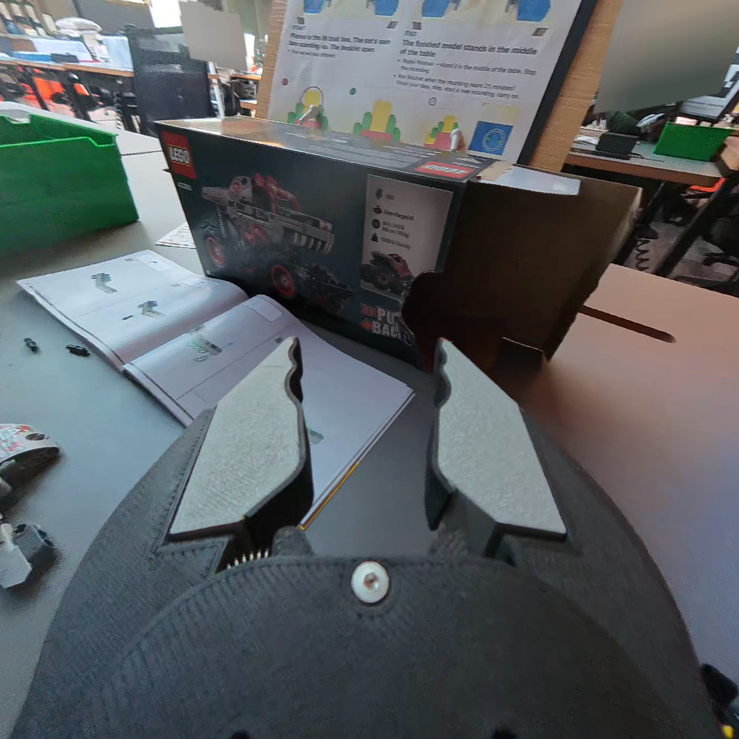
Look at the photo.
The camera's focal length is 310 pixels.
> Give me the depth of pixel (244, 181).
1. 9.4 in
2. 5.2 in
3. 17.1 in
1.
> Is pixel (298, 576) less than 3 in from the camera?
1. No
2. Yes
2.
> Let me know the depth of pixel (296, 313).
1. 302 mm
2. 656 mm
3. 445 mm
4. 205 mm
1.
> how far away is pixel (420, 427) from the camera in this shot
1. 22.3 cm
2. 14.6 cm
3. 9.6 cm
1.
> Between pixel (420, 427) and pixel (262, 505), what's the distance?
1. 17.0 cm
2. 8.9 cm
1.
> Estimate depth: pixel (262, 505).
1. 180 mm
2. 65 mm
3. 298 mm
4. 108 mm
2.
